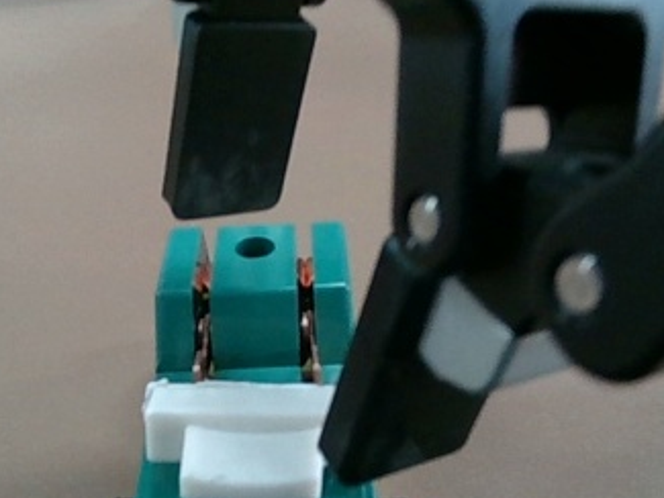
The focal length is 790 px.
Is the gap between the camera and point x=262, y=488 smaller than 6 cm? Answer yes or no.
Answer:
No.
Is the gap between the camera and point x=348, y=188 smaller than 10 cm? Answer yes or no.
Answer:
No.
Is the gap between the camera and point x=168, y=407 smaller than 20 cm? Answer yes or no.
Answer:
Yes.
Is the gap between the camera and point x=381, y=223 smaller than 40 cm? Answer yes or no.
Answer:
Yes.
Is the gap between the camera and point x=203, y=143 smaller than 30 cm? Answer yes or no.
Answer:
Yes.
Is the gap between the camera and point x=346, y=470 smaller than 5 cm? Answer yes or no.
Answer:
No.
